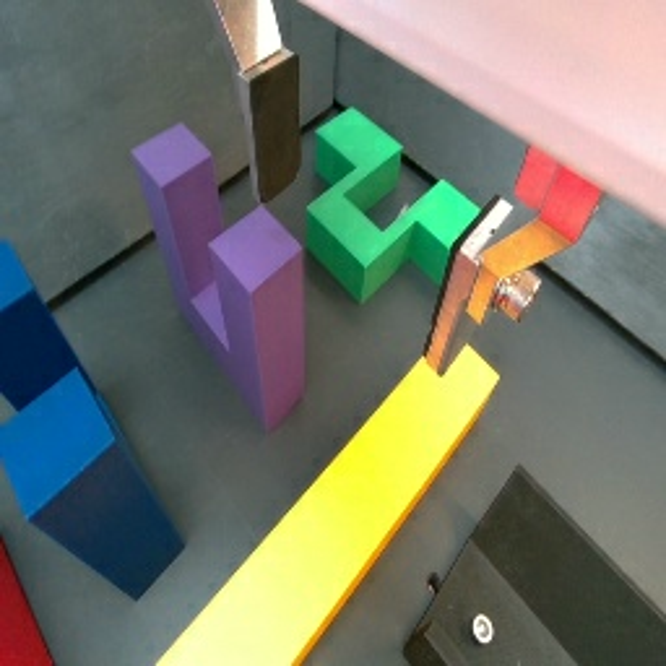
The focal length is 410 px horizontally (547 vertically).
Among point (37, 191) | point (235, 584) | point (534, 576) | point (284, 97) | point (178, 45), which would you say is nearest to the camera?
point (284, 97)

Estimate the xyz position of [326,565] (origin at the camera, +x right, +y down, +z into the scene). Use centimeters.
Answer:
(0.1, 7.7, 18.2)

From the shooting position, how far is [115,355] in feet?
0.890

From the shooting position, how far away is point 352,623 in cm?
20.5

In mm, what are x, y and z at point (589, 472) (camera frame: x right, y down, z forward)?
(162, 63, 248)

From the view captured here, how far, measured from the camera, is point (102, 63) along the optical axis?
28.9 centimetres

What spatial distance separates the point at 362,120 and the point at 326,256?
112 millimetres

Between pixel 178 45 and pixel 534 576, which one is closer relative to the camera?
pixel 534 576

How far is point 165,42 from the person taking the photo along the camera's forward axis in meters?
0.312

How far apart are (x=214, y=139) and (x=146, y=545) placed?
249 mm

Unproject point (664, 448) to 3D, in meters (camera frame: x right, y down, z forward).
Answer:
(0.217, 0.054, 0.258)

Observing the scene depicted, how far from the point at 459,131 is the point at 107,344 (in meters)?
0.302

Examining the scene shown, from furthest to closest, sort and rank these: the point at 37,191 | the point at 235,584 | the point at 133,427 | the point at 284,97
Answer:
the point at 37,191, the point at 133,427, the point at 235,584, the point at 284,97

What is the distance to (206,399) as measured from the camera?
0.851 ft

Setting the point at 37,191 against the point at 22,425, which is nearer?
the point at 22,425

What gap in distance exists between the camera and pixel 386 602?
8.28 inches

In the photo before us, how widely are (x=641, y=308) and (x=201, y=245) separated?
29.9 cm

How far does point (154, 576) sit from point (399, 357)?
176 millimetres

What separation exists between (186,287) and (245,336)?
0.070 metres

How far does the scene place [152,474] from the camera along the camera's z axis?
23.6 centimetres

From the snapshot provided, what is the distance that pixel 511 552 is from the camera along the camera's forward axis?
20.9 cm

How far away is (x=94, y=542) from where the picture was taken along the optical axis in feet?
0.514

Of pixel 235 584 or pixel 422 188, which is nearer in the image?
pixel 235 584
